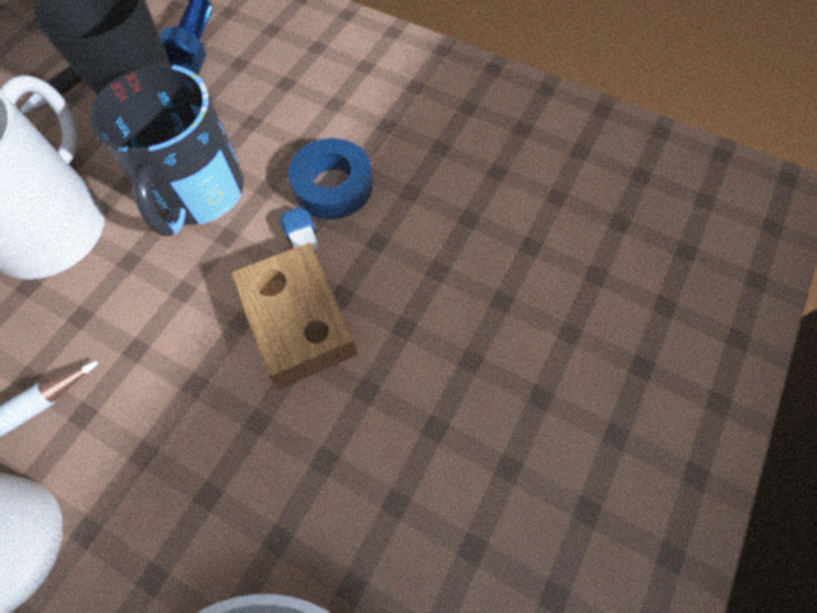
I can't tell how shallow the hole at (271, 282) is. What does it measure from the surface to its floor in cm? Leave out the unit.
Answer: 1.4
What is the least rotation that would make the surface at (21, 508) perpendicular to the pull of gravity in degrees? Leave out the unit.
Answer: 88
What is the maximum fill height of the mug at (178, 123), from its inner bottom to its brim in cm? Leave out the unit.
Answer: 7.9
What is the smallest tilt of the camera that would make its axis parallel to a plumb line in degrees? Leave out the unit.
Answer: 25
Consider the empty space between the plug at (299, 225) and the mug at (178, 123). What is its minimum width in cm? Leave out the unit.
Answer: 4.3
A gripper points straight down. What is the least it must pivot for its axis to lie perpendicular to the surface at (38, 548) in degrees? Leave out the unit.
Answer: 88
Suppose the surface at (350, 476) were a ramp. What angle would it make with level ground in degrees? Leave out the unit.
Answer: 0
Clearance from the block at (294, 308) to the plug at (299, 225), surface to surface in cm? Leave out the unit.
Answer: 0.9
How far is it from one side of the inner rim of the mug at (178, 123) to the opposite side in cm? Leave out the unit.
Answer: 6.8
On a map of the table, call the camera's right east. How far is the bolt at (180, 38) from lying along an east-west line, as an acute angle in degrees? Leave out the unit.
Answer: 83
